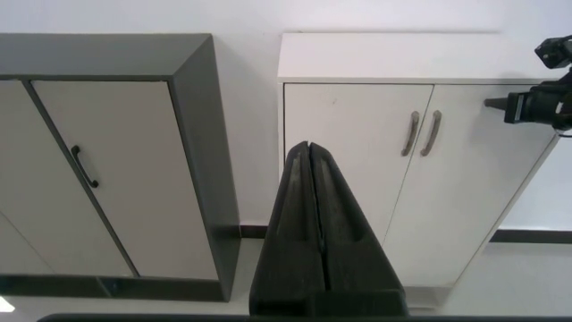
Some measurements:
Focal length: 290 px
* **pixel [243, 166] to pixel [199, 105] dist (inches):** 14
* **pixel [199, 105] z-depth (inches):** 24
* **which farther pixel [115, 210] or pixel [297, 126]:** pixel [115, 210]
